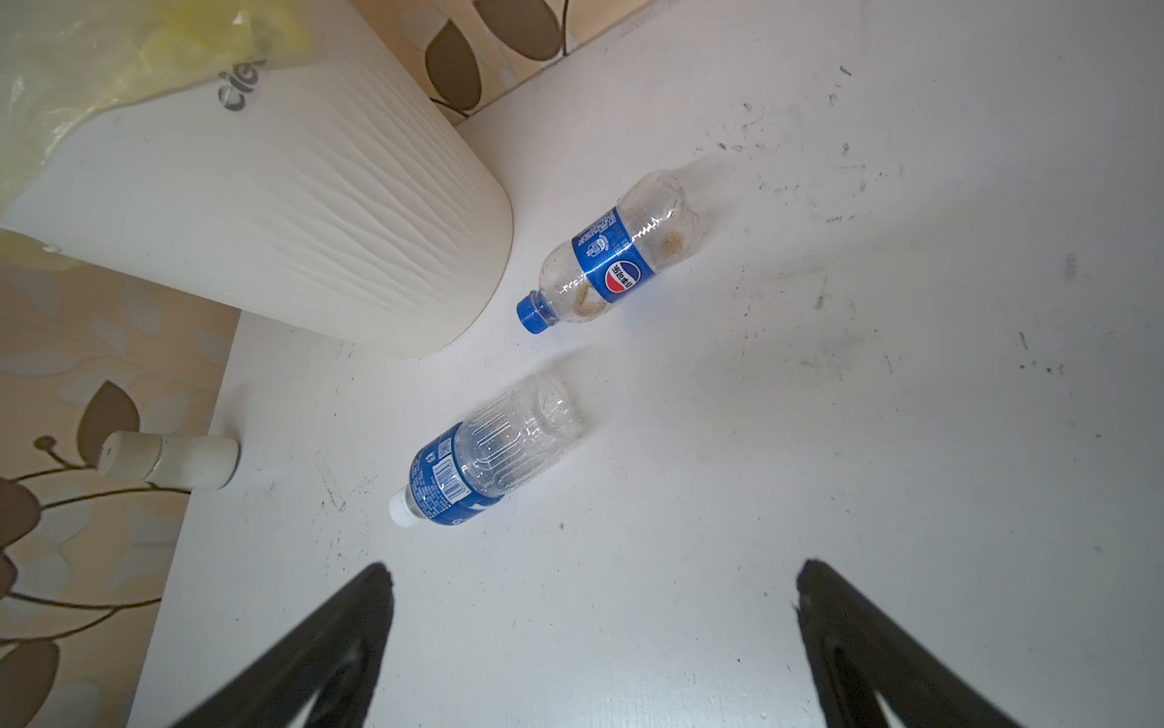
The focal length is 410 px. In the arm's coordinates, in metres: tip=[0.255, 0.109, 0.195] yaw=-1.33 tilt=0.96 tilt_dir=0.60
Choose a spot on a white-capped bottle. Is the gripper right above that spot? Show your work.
White-capped bottle: at (479, 466)
Spot straight below the gripper: (731, 556)
Gap right in the image ≈ -0.152 m
Gap up in the image ≈ 0.054 m
Image right, in the arm's axes = (cos(yaw), sin(yaw)) = (cos(-1.33), sin(-1.33)) = (0.238, -0.971)
Image up, in the arm's axes = (-sin(yaw), cos(yaw)) = (0.971, 0.238)
Move = gap right × image right + gap up × image up = -0.152 × (0.238, -0.971) + 0.054 × (0.971, 0.238) = (0.016, 0.160) m
New position = tip + move = (0.255, 0.109) + (0.016, 0.160) = (0.271, 0.269) m
Length of the move = √(0.016² + 0.160²) = 0.161 m
Lined up (within 0.02 m)? 0.161 ≥ 0.02, so no
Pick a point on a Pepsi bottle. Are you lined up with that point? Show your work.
Pepsi bottle: at (614, 258)
Spot straight below the gripper: (731, 556)
Gap right in the image ≈ -0.047 m
Gap up in the image ≈ 0.182 m
Image right, in the arm's axes = (cos(yaw), sin(yaw)) = (cos(-1.33), sin(-1.33)) = (0.238, -0.971)
Image up, in the arm's axes = (-sin(yaw), cos(yaw)) = (0.971, 0.238)
Move = gap right × image right + gap up × image up = -0.047 × (0.238, -0.971) + 0.182 × (0.971, 0.238) = (0.166, 0.089) m
New position = tip + move = (0.255, 0.109) + (0.166, 0.089) = (0.421, 0.198) m
Length of the move = √(0.166² + 0.089²) = 0.188 m
Lined up (within 0.02 m)? 0.188 ≥ 0.02, so no
